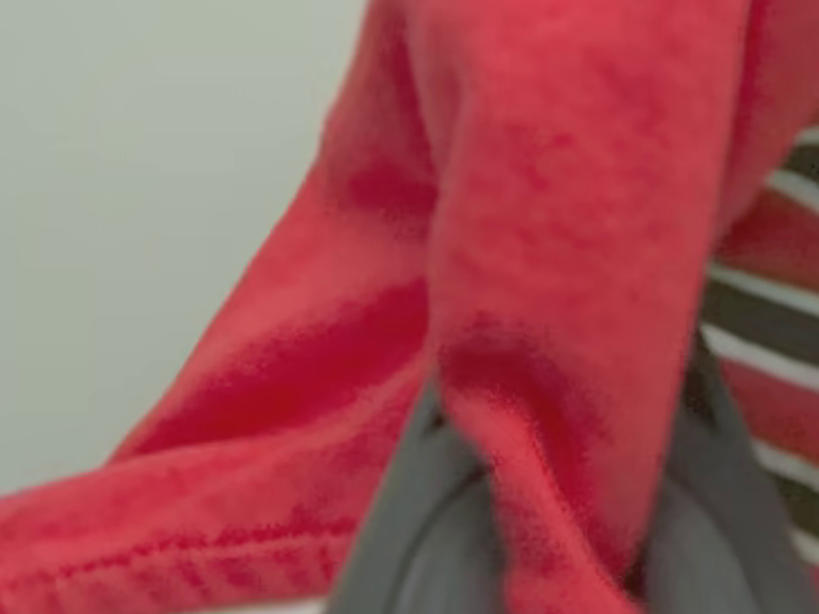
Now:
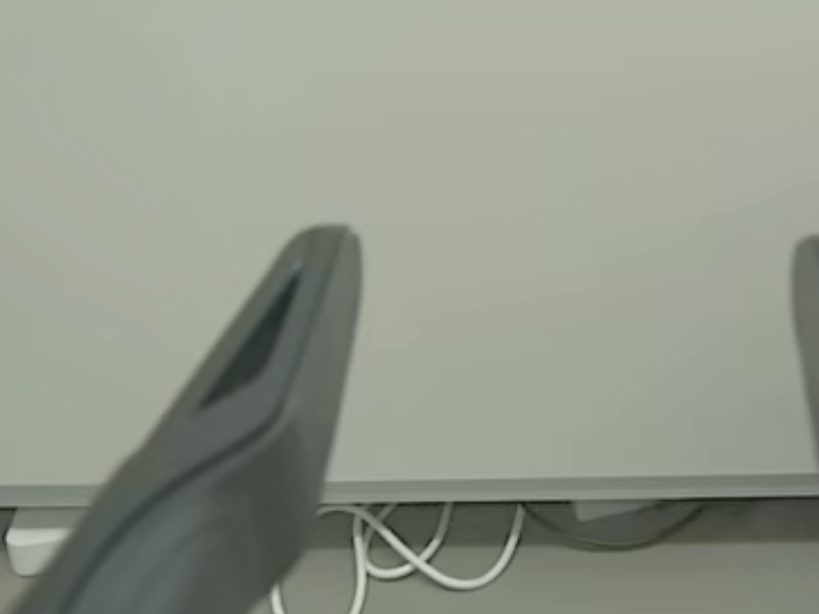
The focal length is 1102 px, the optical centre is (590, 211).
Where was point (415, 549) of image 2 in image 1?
hidden
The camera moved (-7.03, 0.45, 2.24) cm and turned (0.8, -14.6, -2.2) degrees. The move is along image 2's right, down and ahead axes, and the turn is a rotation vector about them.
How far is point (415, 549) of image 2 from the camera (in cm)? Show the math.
Match in image 1: hidden, so can't triangulate
Depth by eye ≈ 89.4 cm
